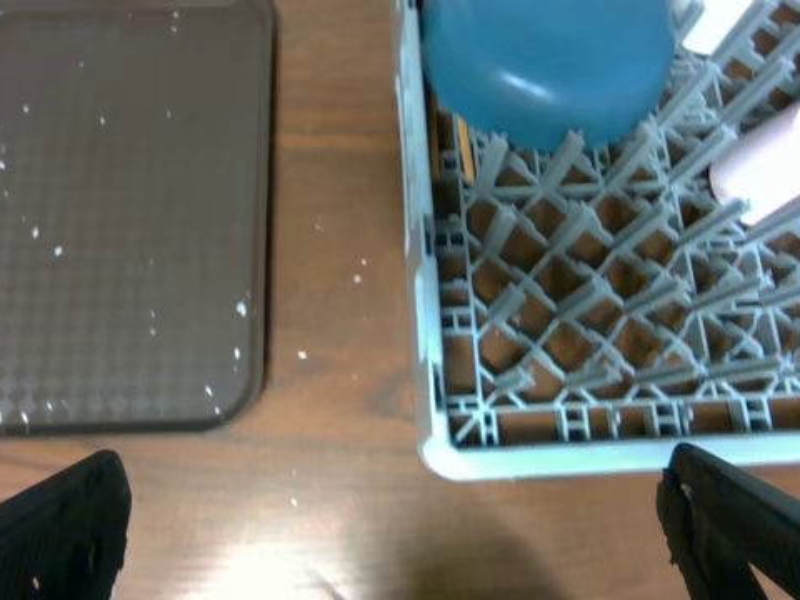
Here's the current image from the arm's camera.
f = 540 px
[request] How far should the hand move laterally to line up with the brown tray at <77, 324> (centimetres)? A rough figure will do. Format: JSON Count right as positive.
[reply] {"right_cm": -25}
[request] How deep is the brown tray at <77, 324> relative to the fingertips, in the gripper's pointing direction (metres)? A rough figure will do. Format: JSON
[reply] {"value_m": 0.31}
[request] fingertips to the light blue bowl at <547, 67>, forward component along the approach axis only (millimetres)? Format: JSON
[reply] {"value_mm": 326}
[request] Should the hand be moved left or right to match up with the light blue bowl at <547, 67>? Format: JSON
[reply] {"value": "right"}
